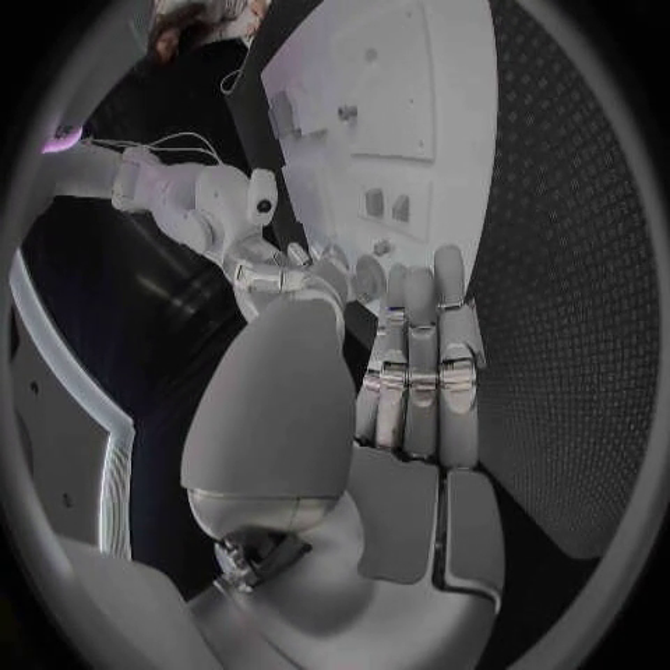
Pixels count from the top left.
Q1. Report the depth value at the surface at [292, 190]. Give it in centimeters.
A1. 36.6 cm

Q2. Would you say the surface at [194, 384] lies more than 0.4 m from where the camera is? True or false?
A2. true

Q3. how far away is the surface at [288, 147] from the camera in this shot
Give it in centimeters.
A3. 29.1 cm

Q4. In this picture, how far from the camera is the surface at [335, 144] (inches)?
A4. 7.9 in

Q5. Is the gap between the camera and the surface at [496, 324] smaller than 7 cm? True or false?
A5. false

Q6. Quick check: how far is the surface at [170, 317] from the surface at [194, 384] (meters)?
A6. 0.441 m

